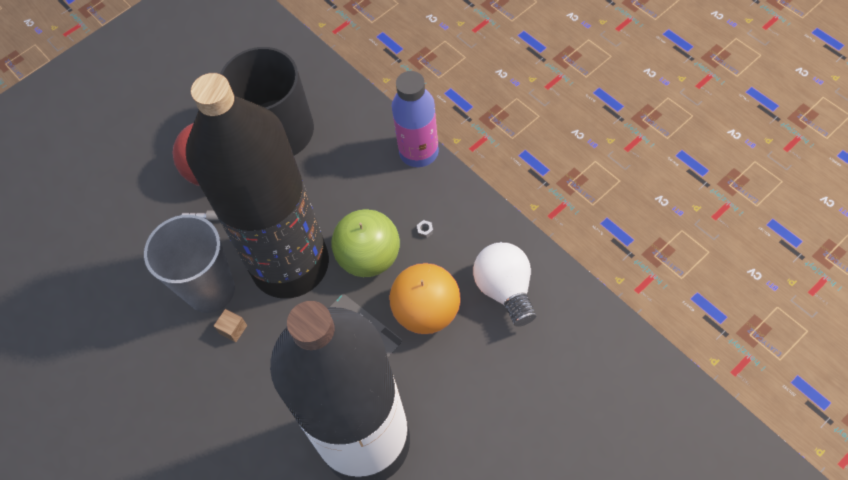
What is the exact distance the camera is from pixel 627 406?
0.865 meters

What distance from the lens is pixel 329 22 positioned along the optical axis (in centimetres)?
216.3

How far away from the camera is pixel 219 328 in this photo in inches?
35.77

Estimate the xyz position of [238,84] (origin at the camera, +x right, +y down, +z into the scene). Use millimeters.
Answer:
(-214, -179, 1007)

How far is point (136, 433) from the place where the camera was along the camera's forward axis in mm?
885

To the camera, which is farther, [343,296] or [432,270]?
[343,296]

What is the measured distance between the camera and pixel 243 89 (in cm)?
102.0

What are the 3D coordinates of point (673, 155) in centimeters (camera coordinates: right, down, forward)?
(54.8, -18.6, 192.1)

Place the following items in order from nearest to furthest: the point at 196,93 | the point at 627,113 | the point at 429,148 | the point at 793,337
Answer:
the point at 196,93, the point at 429,148, the point at 793,337, the point at 627,113

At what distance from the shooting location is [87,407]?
0.901 m

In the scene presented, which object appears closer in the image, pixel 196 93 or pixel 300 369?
pixel 300 369

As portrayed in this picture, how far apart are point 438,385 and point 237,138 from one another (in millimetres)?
333

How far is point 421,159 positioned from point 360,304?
0.184m

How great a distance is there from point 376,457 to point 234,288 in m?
0.281

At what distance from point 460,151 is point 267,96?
948mm

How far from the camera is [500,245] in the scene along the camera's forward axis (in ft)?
2.943

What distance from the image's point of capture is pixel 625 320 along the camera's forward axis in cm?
90.7
